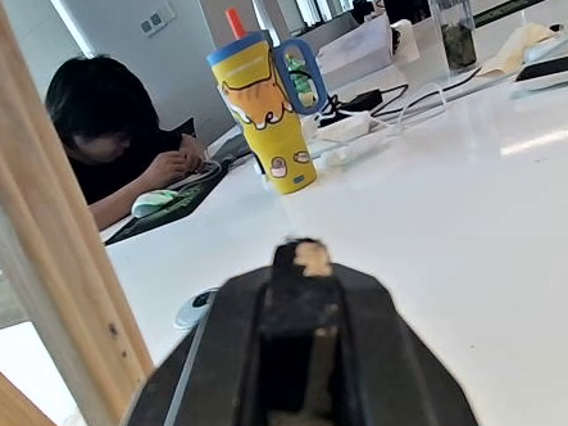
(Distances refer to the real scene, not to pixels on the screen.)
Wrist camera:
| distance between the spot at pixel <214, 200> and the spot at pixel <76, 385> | 60.3 centimeters |
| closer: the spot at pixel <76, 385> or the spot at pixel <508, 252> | the spot at pixel <76, 385> |
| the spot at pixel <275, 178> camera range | 58.7 centimeters |
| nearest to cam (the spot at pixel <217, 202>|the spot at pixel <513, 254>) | the spot at pixel <513, 254> |
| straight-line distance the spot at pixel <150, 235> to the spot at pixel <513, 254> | 62.0 centimeters |
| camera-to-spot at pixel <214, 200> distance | 74.9 centimeters |
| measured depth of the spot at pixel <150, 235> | 72.8 centimeters |
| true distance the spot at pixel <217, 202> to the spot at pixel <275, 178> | 19.0 centimeters |
